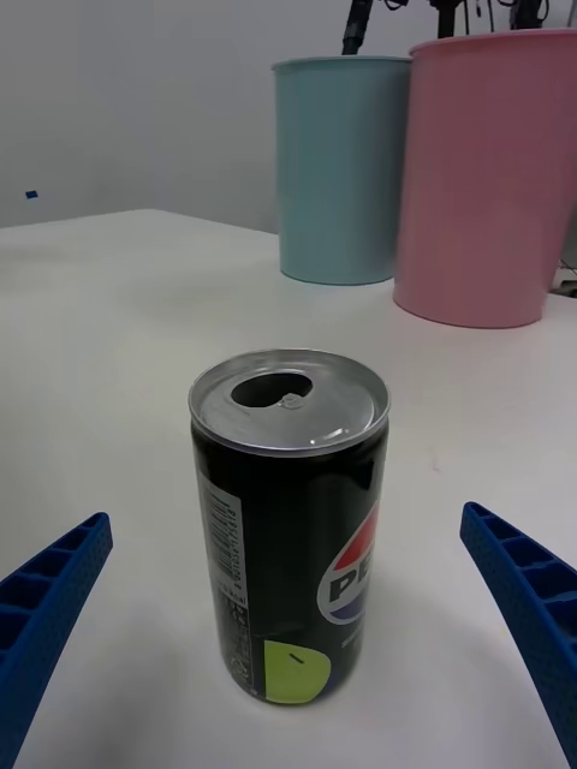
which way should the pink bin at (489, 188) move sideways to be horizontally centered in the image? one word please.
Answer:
left
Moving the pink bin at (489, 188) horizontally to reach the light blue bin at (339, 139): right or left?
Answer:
left
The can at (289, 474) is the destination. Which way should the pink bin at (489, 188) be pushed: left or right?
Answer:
left
